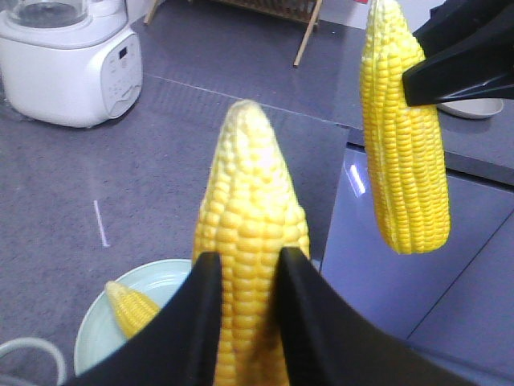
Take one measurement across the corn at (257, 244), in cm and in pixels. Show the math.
Physical size ≈ 3.4 cm
Endpoints: (194, 239), (308, 249)
Apparent size = √((308 − 194)² + (249 − 239)²) = 114 px
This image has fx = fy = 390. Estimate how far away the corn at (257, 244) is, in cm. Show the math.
Distance from the camera = focal length × physical size ÷ apparent size = 390 × 3.4 ÷ 114 = 11.6 cm
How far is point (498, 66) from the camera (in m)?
0.228
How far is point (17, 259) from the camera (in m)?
0.489
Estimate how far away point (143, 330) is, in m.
0.077
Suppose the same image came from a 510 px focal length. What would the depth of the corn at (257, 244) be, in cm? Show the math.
Distance from the camera = focal length × physical size ÷ apparent size = 510 × 3.4 ÷ 114 = 15.2 cm
